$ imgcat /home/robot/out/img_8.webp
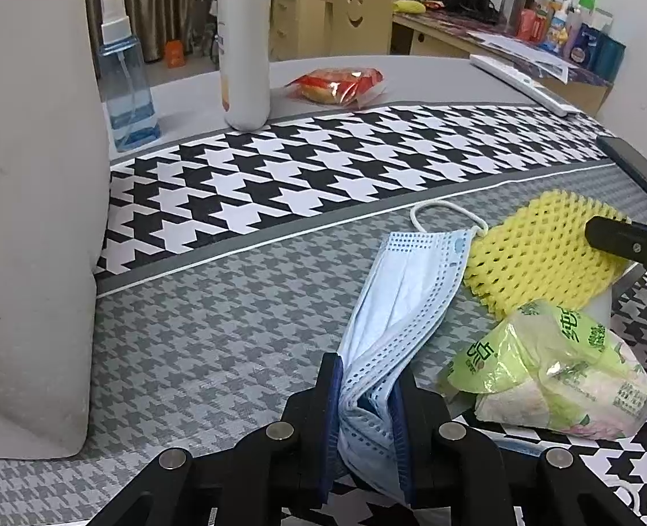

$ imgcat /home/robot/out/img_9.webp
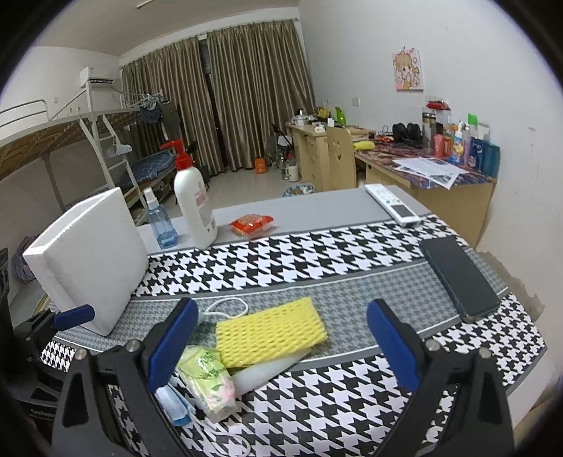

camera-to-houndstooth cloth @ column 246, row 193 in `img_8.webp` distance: 8.0 inches
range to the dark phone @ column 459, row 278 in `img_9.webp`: 8.5 inches
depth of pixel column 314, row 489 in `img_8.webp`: 2.5 inches
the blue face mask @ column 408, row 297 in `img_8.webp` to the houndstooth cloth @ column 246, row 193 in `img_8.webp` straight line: 4.6 inches
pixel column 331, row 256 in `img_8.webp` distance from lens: 6.7 inches
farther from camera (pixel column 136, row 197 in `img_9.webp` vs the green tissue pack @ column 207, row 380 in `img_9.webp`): Pixel column 136, row 197 in `img_9.webp`
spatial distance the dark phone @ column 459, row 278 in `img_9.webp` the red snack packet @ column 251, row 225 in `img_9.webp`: 13.5 inches
